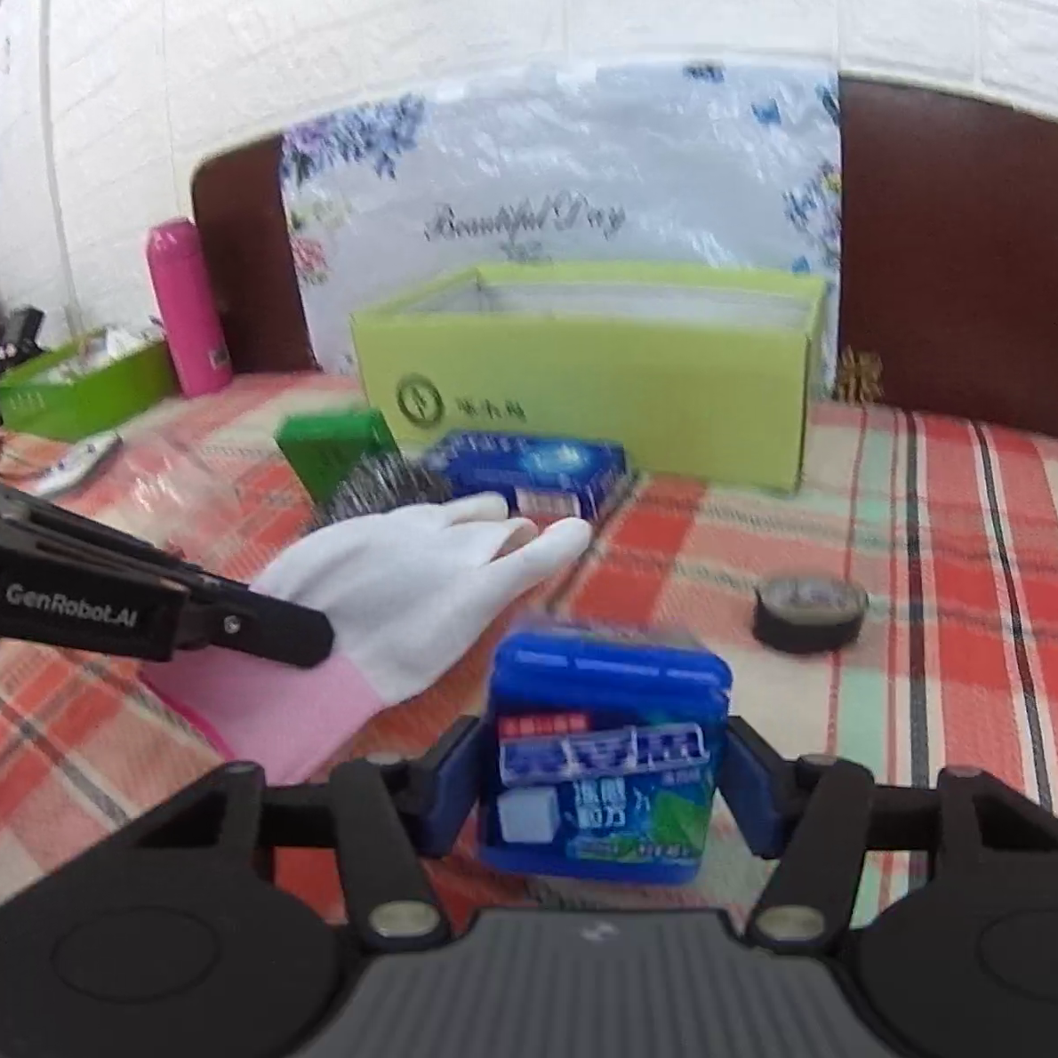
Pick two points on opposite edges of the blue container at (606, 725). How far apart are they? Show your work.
Real size ≈ 4.3 cm
Edge pixels: (492, 743), (717, 767)
Size in pixels = √((717 − 492)² + (767 − 743)²) = 226 px
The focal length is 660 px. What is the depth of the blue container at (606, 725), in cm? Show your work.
Depth = focal length × real size / size in pixels = 660 × 4.3 / 226 = 12.6 cm
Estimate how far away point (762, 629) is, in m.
0.255
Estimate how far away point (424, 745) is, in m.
0.223
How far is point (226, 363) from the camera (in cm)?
61.0
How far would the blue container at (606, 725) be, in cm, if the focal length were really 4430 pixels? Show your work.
Depth = focal length × real size / size in pixels = 4430 × 4.3 / 226 = 84.3 cm
